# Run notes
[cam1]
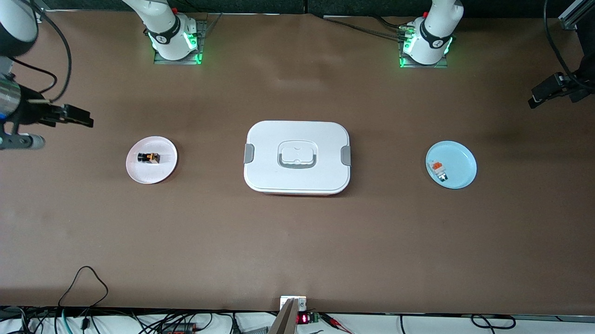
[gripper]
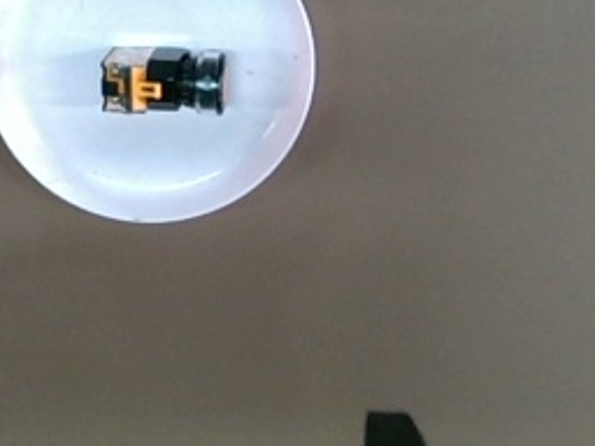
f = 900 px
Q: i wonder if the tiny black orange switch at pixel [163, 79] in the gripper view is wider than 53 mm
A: Nope.
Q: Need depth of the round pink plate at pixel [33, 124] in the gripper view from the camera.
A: Depth: 528 mm.
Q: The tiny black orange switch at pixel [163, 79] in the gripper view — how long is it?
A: Around 64 mm, longest side.
